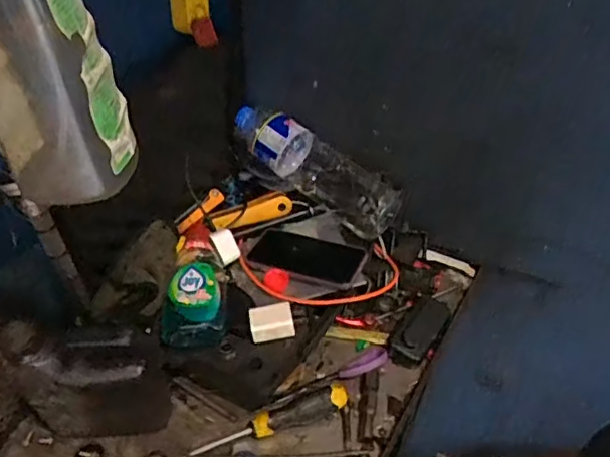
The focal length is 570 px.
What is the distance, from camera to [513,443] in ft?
3.454

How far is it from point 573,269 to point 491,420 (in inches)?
14.74

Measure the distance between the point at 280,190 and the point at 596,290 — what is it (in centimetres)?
47.8

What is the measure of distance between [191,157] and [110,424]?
385 mm

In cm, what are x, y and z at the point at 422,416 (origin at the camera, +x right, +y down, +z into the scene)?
(22.4, 35.9, 108.2)

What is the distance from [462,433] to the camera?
3.544 feet

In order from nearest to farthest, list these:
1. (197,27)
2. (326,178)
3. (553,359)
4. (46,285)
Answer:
(46,285) → (197,27) → (326,178) → (553,359)

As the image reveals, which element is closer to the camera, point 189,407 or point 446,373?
point 189,407

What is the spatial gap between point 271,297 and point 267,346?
7.0 cm

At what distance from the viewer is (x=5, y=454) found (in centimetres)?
60.8

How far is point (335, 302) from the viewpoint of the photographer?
0.691 m

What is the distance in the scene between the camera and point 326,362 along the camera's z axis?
2.362ft

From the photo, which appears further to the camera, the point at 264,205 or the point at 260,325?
the point at 264,205

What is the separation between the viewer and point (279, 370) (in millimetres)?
631

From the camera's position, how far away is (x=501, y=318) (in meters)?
0.886

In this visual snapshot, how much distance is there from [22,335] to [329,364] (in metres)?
0.363

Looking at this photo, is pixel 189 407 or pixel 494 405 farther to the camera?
pixel 494 405

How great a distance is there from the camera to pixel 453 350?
0.962 meters

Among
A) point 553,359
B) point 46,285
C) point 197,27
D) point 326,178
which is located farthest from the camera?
point 553,359

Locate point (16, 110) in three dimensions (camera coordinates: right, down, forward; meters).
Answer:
(-0.137, -0.056, 0.267)

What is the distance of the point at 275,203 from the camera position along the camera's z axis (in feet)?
2.694

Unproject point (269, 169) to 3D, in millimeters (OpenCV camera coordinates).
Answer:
(-51, -86, 825)

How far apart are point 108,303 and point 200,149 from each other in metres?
0.273
